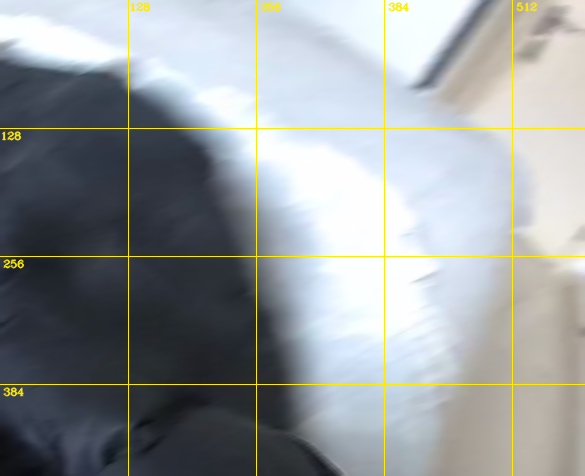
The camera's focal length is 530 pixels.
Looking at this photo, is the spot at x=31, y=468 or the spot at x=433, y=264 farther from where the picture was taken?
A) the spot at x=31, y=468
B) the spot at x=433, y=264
B

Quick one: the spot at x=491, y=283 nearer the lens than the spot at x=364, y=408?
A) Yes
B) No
B

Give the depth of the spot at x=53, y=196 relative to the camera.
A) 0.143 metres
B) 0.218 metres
B

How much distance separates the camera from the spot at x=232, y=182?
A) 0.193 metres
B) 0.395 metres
B

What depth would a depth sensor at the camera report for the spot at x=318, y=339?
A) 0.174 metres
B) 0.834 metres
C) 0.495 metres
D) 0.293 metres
D

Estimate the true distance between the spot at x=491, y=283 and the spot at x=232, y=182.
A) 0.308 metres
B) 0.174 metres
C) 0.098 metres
A

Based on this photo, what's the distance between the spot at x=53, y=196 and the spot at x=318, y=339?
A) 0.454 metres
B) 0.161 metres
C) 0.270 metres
B

